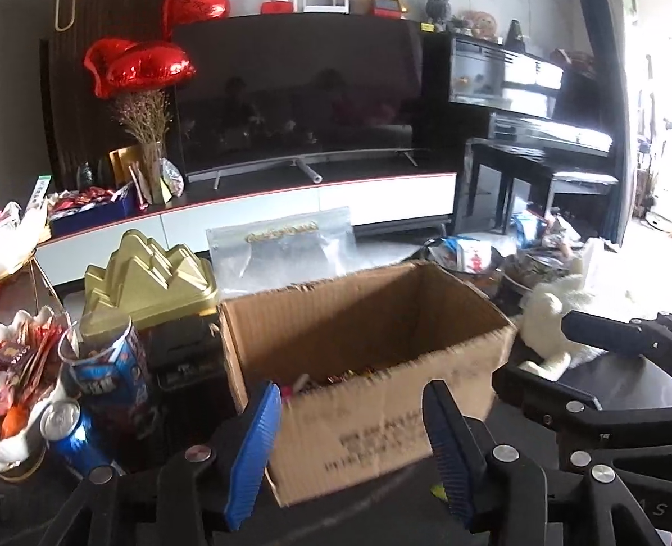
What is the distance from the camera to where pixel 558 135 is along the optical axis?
1435mm

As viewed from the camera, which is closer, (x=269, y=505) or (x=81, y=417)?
(x=81, y=417)

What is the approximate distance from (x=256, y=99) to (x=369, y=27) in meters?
0.630

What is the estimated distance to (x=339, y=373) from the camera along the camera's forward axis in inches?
15.85

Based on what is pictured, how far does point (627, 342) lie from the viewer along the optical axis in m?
0.132

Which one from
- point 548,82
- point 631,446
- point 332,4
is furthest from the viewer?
point 548,82

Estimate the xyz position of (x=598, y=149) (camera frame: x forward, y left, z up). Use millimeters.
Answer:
(1554, -1568, 793)

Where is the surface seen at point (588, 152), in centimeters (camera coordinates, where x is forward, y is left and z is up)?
(154.2, -145.8, 74.7)

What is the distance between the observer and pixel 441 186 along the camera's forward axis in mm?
1508

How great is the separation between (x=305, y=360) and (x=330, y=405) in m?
0.162

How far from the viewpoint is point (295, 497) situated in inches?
10.34

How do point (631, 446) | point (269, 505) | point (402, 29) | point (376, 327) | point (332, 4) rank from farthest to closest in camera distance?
point (402, 29)
point (332, 4)
point (376, 327)
point (269, 505)
point (631, 446)

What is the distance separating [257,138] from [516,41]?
1.493 m

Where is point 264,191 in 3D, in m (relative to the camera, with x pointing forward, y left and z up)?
(1.287, 0.274, 0.314)

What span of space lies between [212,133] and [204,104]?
0.144 m

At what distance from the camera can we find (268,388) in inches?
4.47

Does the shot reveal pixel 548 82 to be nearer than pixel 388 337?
No

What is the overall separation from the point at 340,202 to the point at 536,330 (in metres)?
1.080

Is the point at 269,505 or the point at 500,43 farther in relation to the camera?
the point at 500,43

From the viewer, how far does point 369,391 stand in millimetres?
225

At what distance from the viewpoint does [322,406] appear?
0.216 metres

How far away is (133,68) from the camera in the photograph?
920 millimetres

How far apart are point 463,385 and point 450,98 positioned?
1.583m
